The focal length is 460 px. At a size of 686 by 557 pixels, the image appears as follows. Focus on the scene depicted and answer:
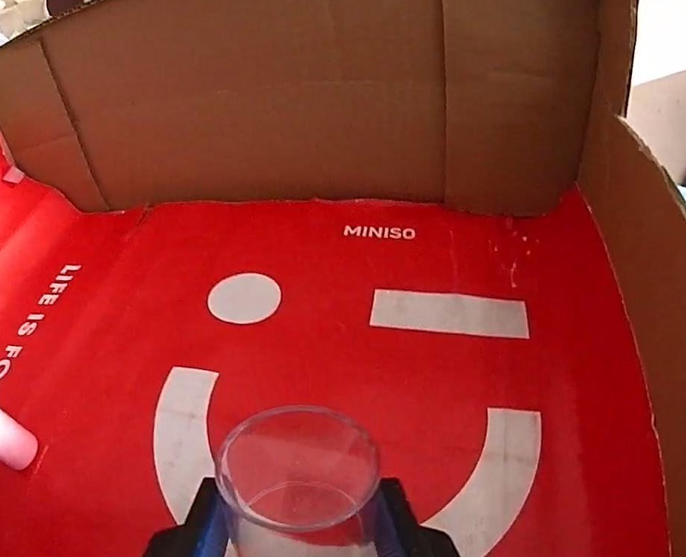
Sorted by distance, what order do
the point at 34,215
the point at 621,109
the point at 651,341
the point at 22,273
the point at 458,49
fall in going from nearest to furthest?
the point at 651,341, the point at 621,109, the point at 458,49, the point at 22,273, the point at 34,215

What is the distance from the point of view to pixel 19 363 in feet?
0.595

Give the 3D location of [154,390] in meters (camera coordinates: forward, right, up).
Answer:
(0.163, -0.072, -0.042)

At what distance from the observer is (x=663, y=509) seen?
9.2cm

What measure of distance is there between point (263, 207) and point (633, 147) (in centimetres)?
18.8

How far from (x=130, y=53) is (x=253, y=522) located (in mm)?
229

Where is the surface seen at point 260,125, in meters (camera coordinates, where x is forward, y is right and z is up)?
(0.228, -0.040, 0.081)

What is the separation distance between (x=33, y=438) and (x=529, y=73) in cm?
26.1

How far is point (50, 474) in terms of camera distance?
13.5 cm

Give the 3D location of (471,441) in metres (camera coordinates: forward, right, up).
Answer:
(0.142, 0.044, -0.053)

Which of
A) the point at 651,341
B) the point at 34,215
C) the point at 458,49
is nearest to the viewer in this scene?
the point at 651,341

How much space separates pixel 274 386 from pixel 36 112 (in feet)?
0.771

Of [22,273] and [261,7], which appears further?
[22,273]

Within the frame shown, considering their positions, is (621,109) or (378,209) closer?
(621,109)

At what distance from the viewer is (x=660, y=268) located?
0.394 feet

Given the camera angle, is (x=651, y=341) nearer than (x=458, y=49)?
Yes

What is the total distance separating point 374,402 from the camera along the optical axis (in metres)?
0.157

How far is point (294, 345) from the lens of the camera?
17.8 cm

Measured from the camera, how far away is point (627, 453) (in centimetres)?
11.4

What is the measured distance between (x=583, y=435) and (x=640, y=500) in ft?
0.115

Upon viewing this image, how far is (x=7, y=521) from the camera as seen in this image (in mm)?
118

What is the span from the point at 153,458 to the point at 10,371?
4.15 inches

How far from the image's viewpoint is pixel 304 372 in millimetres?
168
